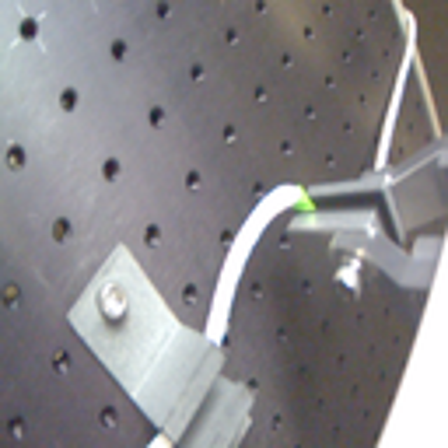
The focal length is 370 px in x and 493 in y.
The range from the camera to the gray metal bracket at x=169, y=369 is 12.5 cm.
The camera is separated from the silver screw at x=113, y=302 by 12.1 cm.
